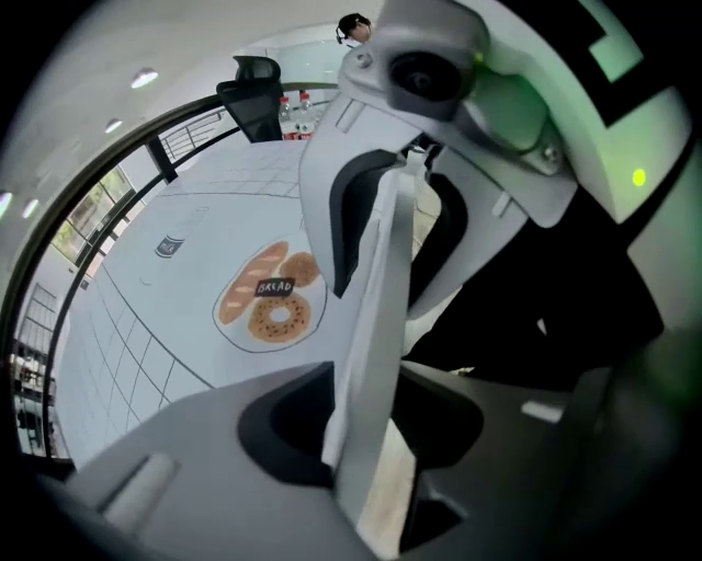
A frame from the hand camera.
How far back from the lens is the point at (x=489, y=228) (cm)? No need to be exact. 7cm
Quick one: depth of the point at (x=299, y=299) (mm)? 174mm
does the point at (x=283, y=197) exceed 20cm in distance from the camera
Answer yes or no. Yes
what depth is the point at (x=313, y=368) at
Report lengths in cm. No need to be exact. 8cm
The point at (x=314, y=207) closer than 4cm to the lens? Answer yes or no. No
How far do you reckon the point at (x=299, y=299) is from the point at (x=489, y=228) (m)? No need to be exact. 0.17m
